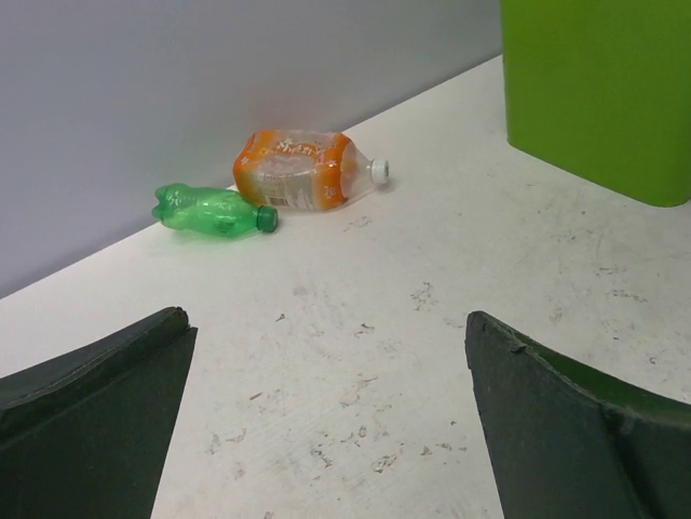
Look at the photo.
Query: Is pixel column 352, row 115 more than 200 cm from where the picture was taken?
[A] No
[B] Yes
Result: A
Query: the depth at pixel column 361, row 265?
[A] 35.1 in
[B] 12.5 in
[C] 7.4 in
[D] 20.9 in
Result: D
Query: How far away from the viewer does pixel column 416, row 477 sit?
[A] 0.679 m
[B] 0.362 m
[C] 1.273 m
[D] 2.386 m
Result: B
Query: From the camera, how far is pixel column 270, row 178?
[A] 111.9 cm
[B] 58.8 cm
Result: B
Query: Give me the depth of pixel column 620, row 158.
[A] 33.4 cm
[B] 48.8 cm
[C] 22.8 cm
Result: B
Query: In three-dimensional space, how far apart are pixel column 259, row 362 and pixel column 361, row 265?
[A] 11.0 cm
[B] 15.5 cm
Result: B
